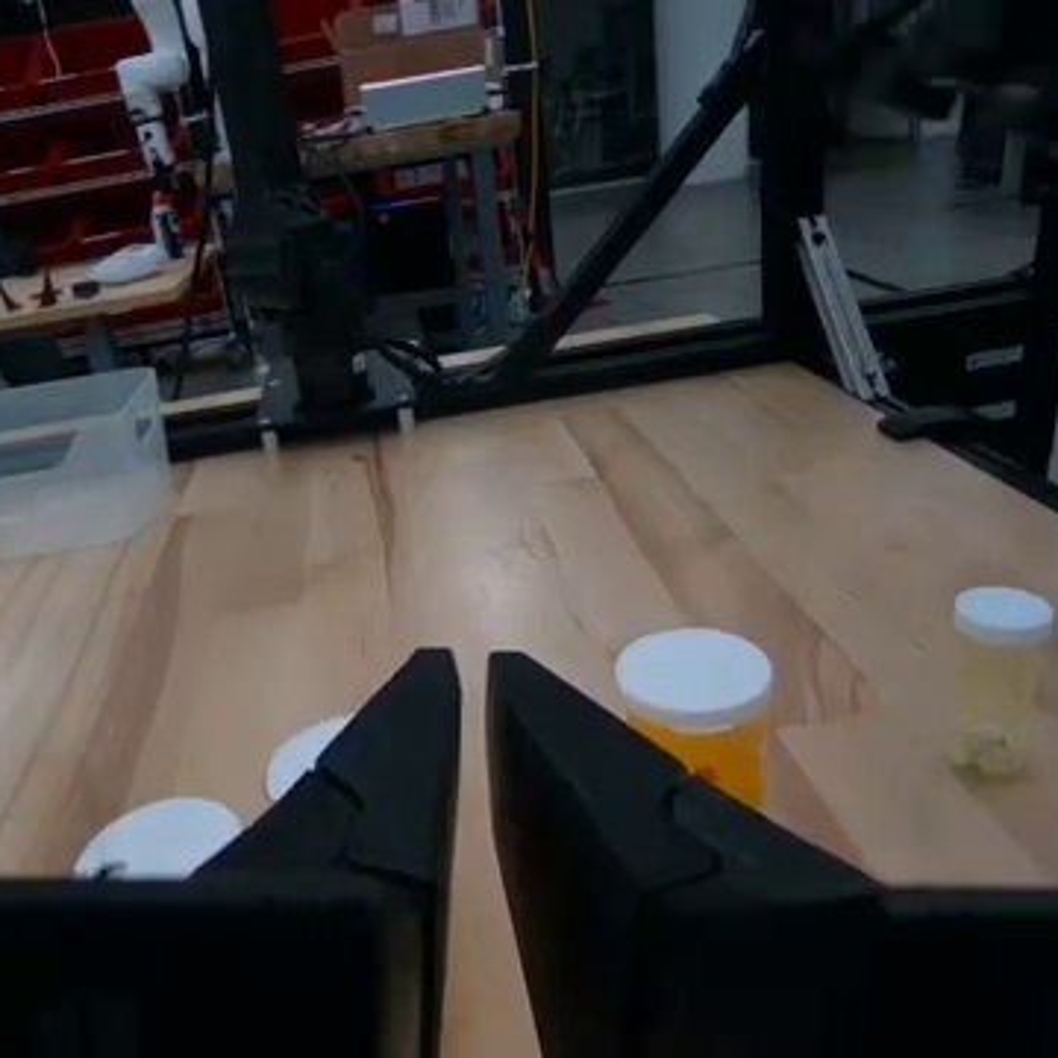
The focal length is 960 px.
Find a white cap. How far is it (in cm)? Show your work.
Position in the image: (695, 674)
Endpoints: (618, 681), (771, 681)
Span in the image = 771 - 618 = 153 px
True span ~ 4.4 cm
Distance = focal length * true span / span in the image = 960 * 4.4 / 153 = 27.6 cm
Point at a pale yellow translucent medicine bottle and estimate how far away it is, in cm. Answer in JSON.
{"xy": [1000, 618], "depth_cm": 29.7}
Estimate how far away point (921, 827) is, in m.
0.30
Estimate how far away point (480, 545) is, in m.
0.54
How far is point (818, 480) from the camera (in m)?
0.55
